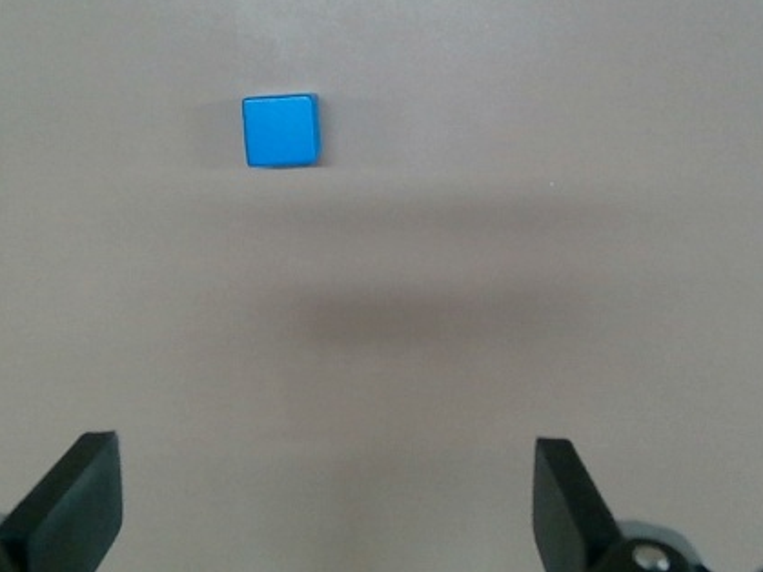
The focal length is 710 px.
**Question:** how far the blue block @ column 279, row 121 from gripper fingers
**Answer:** That's about 364 millimeters.

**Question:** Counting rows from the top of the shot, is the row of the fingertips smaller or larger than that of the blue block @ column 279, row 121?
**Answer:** The row number is larger for the fingertips.

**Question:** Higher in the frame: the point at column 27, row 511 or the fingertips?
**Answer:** In the frame, the fingertips appear higher than the point at column 27, row 511.

